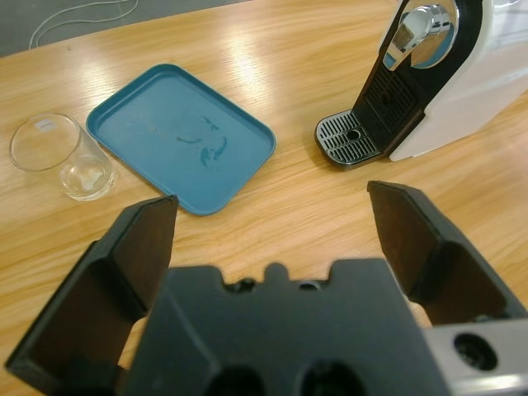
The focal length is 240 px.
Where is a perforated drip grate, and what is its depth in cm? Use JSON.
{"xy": [343, 139], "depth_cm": 34.8}
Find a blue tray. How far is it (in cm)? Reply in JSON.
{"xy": [191, 142], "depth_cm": 35.3}
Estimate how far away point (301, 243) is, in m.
0.316
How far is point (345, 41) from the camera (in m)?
0.454
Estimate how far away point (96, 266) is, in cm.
6.9
